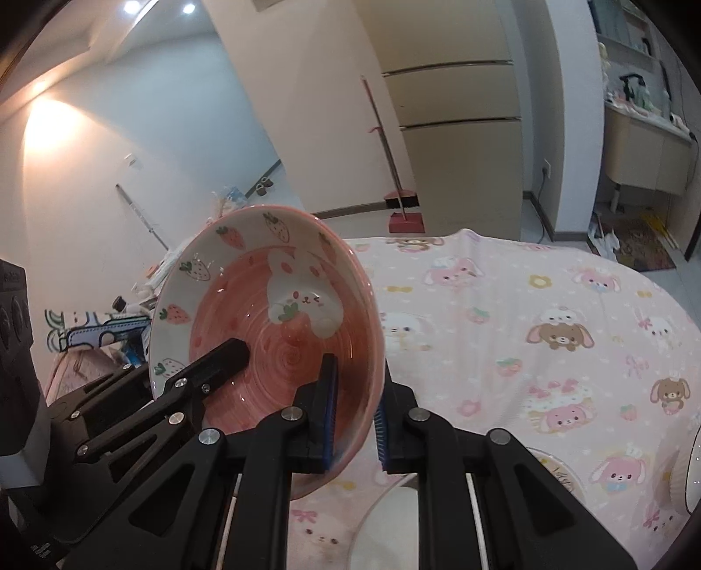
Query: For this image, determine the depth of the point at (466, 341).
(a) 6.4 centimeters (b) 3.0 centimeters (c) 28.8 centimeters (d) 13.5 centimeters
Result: c
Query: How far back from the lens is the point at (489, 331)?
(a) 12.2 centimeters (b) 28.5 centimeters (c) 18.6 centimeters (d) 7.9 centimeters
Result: b
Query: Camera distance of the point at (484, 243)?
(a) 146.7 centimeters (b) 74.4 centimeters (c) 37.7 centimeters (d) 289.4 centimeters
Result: c
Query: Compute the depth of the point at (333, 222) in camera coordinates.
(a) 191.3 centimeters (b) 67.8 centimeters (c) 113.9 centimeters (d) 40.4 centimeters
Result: a
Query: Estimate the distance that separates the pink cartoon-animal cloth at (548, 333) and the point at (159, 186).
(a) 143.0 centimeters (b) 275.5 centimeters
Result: b
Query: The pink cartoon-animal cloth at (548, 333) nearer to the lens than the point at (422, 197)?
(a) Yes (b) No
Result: a
